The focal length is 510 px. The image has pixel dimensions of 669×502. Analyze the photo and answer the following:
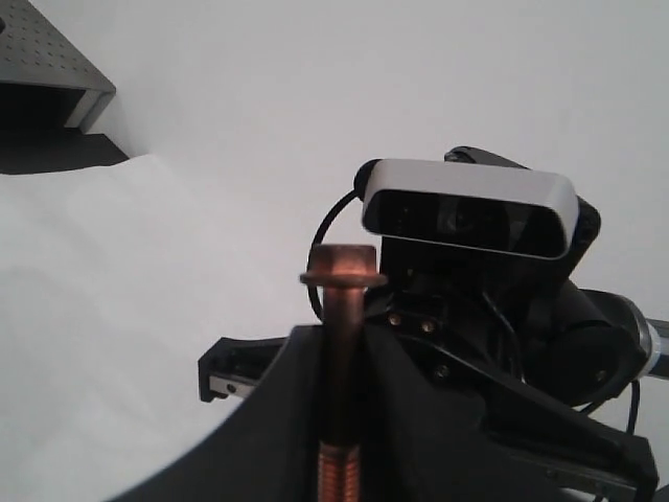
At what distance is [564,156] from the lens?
0.66 meters

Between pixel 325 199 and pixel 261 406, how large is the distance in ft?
2.15

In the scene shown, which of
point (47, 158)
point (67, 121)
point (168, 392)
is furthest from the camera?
point (67, 121)

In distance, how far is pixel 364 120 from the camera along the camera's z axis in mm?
696

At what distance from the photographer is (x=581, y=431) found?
165 millimetres

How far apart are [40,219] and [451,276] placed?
0.48 m

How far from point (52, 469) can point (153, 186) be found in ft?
1.45

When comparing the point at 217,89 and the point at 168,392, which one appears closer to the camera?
the point at 168,392

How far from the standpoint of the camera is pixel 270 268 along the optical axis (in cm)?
77.4

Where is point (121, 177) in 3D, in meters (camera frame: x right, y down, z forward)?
(-0.290, -0.070, 0.705)

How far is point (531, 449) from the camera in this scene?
17.0 centimetres

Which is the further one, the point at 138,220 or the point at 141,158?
the point at 141,158

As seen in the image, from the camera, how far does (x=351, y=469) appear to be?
105mm

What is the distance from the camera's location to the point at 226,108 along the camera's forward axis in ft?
2.41

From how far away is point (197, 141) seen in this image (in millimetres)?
756

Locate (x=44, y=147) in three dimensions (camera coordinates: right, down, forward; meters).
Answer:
(-0.358, -0.099, 0.641)

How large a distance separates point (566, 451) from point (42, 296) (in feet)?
1.48
